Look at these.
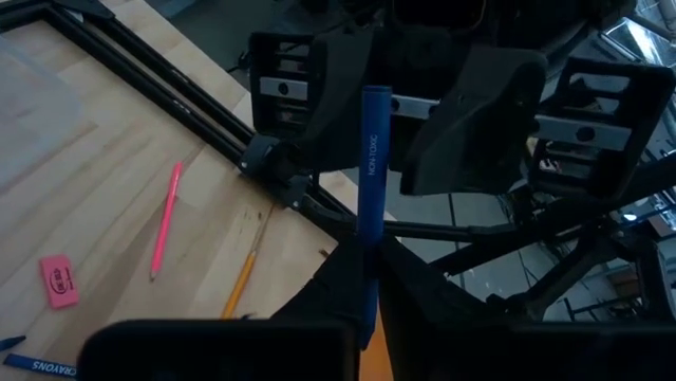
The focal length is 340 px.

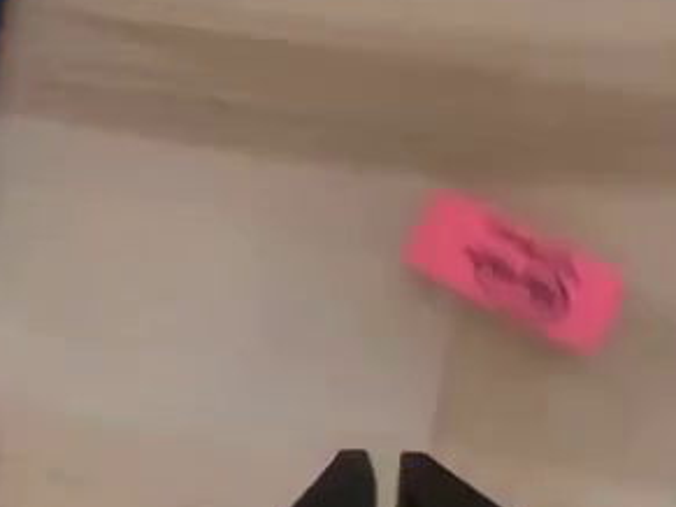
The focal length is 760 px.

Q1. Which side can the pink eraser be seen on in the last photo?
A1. right

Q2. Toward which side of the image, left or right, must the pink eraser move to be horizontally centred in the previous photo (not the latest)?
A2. right

